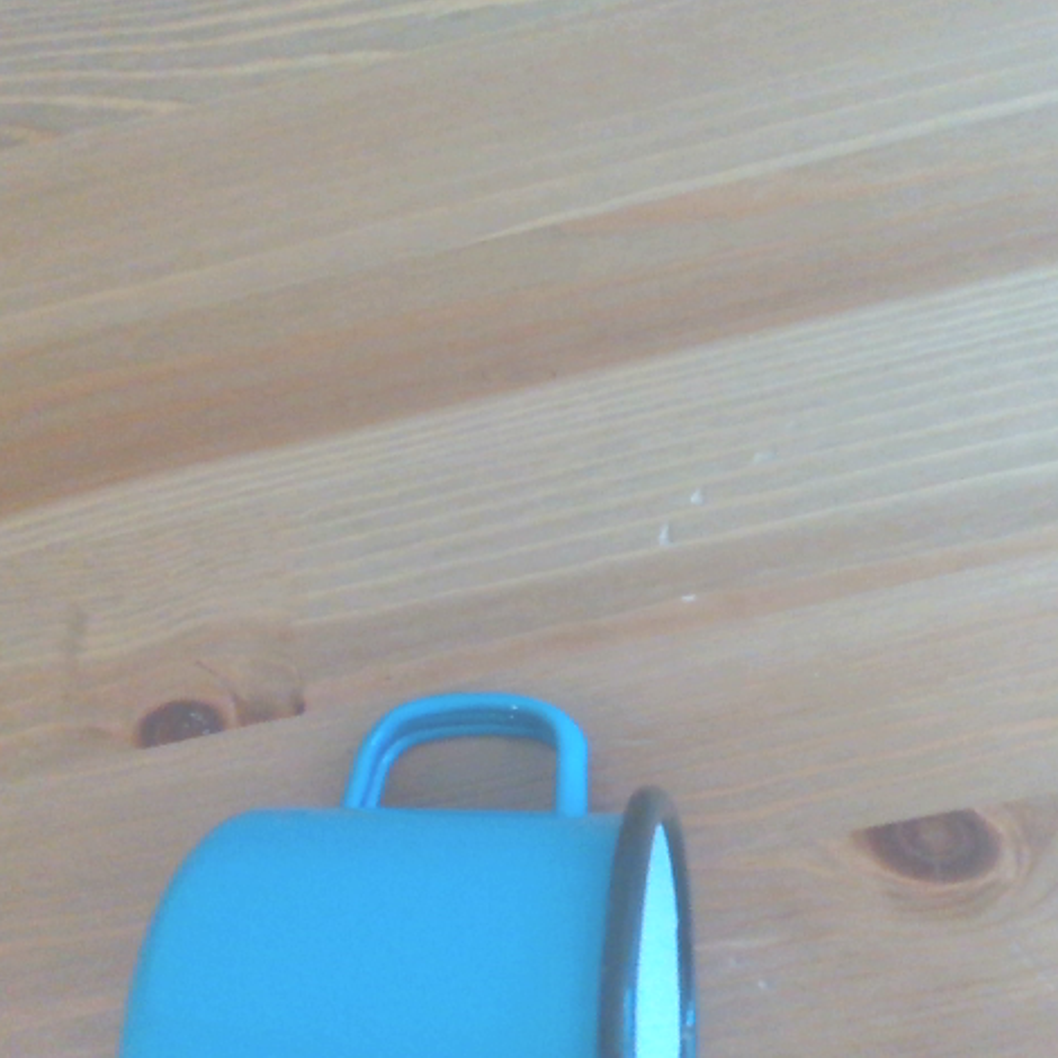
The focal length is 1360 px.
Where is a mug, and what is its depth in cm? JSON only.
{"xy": [404, 937], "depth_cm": 20.7}
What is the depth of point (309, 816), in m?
0.236
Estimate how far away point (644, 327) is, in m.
0.291
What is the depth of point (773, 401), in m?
0.287
